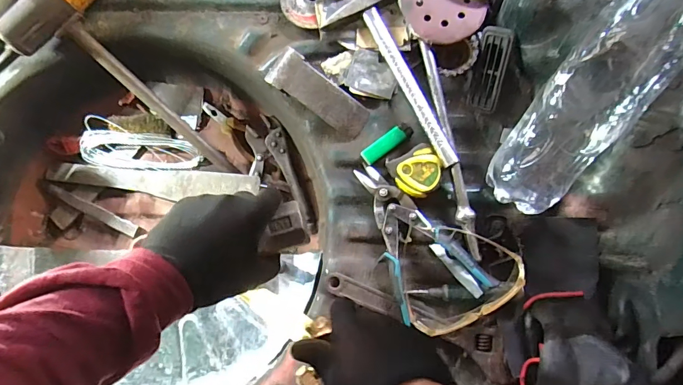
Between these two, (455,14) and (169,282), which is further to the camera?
(455,14)

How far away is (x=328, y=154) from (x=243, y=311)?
1.054 feet

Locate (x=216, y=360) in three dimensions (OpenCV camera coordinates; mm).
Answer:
(-215, 289, 705)

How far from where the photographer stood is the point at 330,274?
23.16 inches

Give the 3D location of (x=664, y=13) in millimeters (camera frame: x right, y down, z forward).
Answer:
(333, -184, 420)

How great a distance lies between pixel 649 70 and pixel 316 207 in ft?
1.650

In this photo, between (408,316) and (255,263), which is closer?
(255,263)

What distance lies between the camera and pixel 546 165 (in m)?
0.496

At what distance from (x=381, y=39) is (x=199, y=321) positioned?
0.555 meters

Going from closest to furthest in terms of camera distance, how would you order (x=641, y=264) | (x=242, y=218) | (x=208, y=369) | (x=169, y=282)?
(x=169, y=282) → (x=242, y=218) → (x=641, y=264) → (x=208, y=369)

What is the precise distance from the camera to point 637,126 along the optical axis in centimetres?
50.4

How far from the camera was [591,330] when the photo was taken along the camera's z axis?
51.7cm

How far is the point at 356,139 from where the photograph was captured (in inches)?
23.89

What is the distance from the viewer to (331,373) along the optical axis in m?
0.325

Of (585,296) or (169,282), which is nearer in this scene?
(169,282)

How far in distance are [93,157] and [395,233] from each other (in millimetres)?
581

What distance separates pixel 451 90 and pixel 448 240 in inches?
9.13

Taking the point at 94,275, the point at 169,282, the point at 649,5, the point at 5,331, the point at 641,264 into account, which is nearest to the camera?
the point at 5,331

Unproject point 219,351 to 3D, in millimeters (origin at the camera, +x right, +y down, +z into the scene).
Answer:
(-211, 276, 708)

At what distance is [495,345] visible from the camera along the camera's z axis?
550mm

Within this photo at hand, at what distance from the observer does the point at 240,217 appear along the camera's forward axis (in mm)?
360

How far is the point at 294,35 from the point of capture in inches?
24.89

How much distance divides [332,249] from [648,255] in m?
0.407
